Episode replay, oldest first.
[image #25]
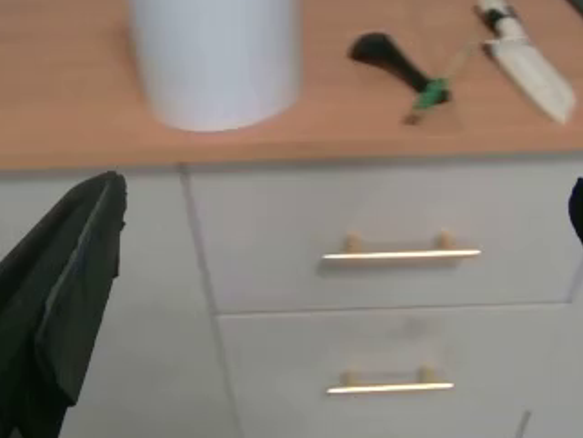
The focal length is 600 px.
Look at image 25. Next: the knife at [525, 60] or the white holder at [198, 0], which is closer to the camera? the white holder
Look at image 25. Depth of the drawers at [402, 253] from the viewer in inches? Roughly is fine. 20 inches
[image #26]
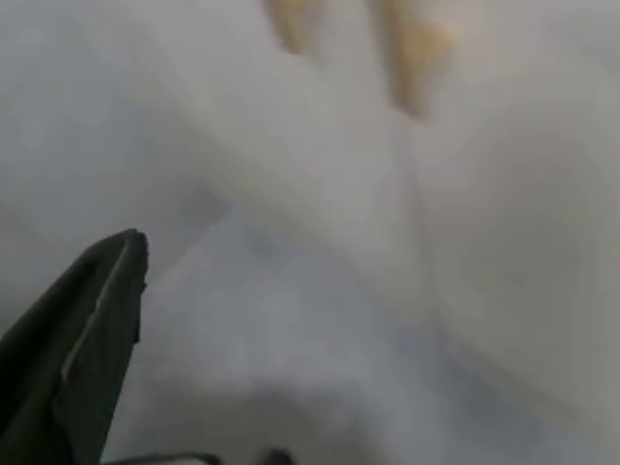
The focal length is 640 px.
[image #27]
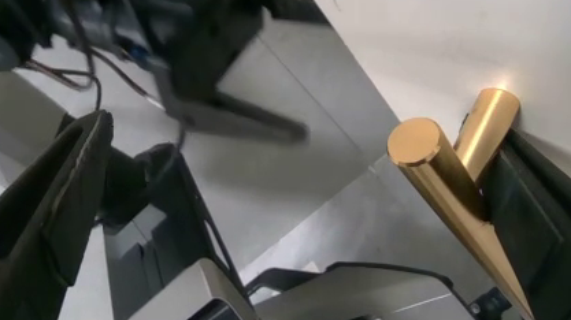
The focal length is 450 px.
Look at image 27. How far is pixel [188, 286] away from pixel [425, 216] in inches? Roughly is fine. 21 inches
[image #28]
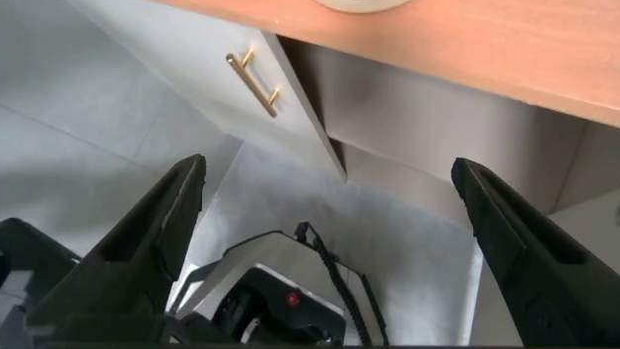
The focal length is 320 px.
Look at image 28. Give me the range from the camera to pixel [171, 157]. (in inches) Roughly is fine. 35 inches
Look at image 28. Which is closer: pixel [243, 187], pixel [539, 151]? pixel [539, 151]
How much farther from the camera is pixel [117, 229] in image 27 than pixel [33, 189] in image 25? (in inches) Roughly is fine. 6 inches
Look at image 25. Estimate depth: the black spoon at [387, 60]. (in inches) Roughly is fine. 20 inches
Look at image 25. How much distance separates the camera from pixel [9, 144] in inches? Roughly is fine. 18 inches
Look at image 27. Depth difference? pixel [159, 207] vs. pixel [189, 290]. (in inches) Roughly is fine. 6 inches
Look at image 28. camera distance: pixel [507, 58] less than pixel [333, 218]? yep
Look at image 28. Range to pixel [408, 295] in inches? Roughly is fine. 36 inches
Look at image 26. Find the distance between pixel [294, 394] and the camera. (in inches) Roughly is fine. 34 inches
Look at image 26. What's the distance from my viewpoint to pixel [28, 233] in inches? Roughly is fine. 31 inches
